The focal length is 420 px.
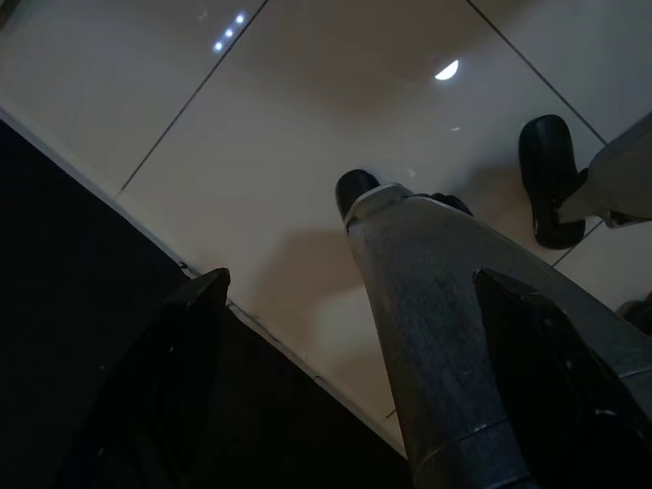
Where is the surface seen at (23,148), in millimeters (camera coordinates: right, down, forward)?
(-455, -138, 609)

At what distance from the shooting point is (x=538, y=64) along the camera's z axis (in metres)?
0.56

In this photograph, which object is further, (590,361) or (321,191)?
(321,191)

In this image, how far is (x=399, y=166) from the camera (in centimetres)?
59.6

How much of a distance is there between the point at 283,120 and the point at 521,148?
34.1 cm

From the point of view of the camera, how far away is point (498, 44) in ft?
1.84

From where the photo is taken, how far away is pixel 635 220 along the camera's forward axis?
40.1 cm

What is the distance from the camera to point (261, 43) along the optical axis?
580 millimetres

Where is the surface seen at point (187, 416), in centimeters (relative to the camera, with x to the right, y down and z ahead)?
(-2.8, 3.4, 7.9)

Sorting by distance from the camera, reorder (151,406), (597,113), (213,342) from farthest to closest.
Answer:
(597,113)
(213,342)
(151,406)

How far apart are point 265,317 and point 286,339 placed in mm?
50

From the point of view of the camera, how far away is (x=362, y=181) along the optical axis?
58.9 cm

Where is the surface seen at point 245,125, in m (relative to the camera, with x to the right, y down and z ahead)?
(-0.125, -0.168, 0.602)

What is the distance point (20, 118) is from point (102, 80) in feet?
0.49

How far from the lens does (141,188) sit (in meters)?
0.64

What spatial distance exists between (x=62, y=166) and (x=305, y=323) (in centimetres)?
45.4

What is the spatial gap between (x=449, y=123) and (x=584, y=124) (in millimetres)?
184

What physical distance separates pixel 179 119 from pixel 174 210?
137mm

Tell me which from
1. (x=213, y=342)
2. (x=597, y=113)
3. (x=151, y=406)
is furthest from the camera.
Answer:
(x=597, y=113)

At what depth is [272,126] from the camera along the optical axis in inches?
23.63

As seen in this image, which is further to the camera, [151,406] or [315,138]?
[315,138]

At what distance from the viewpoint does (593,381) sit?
7.0 centimetres
